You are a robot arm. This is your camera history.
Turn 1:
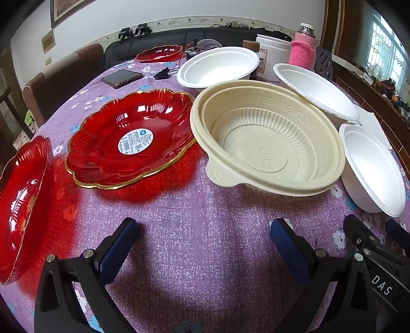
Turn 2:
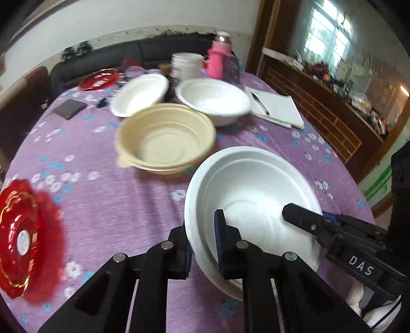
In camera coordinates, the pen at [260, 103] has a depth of 39 cm.
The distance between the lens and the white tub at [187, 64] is 33 cm.
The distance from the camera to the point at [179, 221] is 18 cm.
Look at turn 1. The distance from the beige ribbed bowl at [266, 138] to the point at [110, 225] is 18 cm.
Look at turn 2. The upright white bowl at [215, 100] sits 34 cm from the camera.
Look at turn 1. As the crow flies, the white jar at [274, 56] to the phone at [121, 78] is 36 cm.
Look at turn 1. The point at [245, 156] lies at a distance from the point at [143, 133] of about 12 cm.
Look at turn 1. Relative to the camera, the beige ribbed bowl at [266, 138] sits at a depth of 17 cm.
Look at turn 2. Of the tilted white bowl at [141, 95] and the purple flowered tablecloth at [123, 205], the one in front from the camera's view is the purple flowered tablecloth.
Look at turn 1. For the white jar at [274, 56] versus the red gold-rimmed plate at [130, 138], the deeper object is the white jar.
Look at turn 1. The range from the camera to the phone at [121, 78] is 30 cm.
